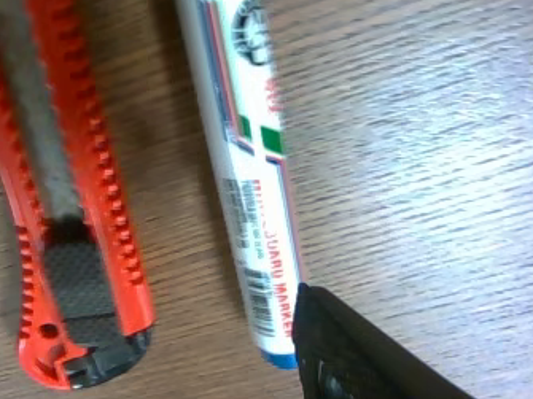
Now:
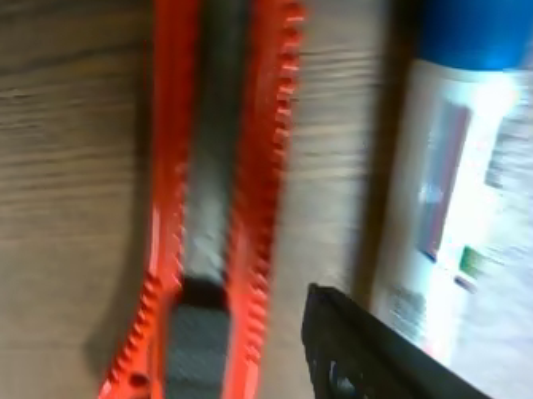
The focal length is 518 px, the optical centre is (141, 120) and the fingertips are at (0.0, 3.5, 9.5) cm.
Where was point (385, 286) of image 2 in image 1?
[222, 185]
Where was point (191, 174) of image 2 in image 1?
[19, 121]
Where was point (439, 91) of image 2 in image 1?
out of view
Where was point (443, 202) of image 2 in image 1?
[229, 92]
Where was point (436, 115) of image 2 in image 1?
[195, 14]
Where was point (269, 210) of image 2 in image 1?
[94, 140]
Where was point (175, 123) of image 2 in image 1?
out of view
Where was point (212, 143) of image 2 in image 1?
[27, 88]
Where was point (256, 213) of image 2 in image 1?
[86, 146]
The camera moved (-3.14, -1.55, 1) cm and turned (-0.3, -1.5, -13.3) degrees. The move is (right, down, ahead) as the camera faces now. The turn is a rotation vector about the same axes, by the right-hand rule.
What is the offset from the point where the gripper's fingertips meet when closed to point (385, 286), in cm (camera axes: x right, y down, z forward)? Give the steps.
Same point in image 1: (222, 185)
Lens distortion: small
With the camera's turn undone = (222, 185) rotated by (0.3, 1.5, 13.3) degrees = (219, 201)
Disparity in x = 219 − 385 = -166 px
Pixels from centre = 219 − 141 = 78 px
Depth = (focal length × move right − pixels from centre × move ahead) ÷ disparity = (518 × (-3.14) − 78 × 1) ÷ (-166) = (-1626.52 − 78) ÷ (-166) = -1704.52 ÷ (-166) = 10.3 cm
Right of the camera = (x − centre x) × depth ÷ focal length = (385 − 141) × 10.3 ÷ 518 = 4.9 cm
Down from the camera = (y − centre y) × depth ÷ focal length = (286 − 120) × 10.3 ÷ 518 = 3.3 cm
Offset = (right, down, depth) − fingertips = (4.9, 3.3, 10.3) − (0.0, 3.5, 9.5) = (4.9, -0.2, 0.8) cm
Between the fingers? maybe
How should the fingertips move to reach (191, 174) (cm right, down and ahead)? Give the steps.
Same point in image 1: (19, 121)
Lens distortion: small
With the camera's turn undone = (19, 121) rotated by (0.3, 1.5, 13.3) degrees = (36, 92)
Disparity in x = 36 − 191 = -155 px
Pixels from centre = 36 − 141 = -105 px
Depth = (focal length × move right − pixels from centre × move ahead) ÷ disparity = (518 × (-3.14) − (-105) × 1) ÷ (-155) = (-1626.52 − (-105)) ÷ (-155) = -1521.52 ÷ (-155) = 9.8 cm
Right of the camera = (x − centre x) × depth ÷ focal length = (191 − 141) × 9.8 ÷ 518 = 0.9 cm
Down from the camera = (y − centre y) × depth ÷ focal length = (174 − 120) × 9.8 ÷ 518 = 1.0 cm
Offset = (right, down, depth) − fingertips = (0.9, 1.0, 9.8) − (0.0, 3.5, 9.5) = (0.9, -2.5, 0.3) cm
Between the fingers? no
